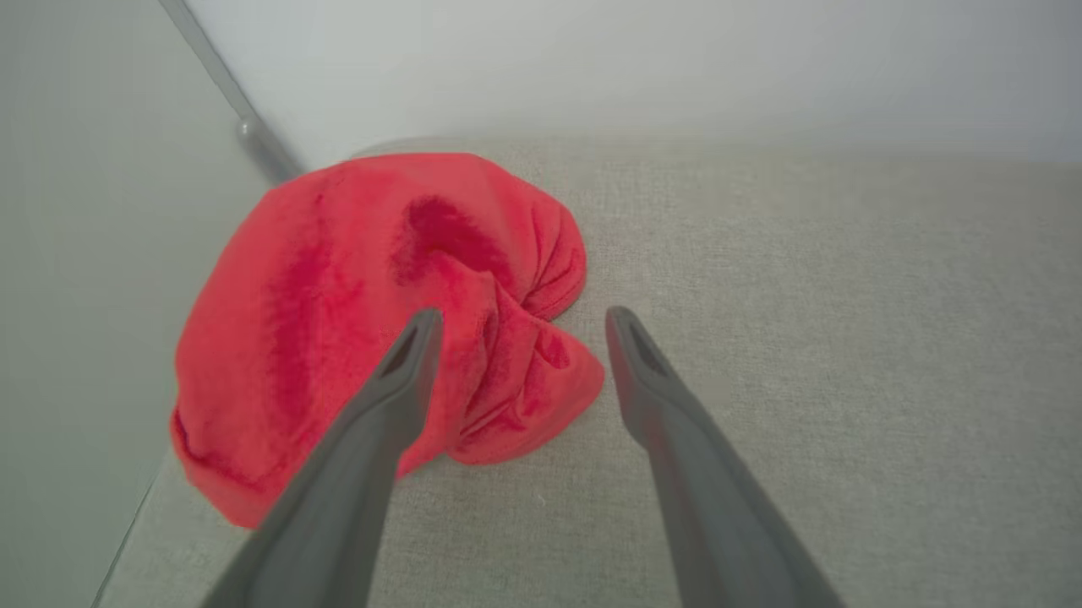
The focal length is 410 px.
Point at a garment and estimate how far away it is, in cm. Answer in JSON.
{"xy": [338, 296], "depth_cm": 15.4}
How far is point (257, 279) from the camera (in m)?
0.15
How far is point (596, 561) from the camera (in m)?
0.17
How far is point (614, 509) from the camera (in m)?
0.18
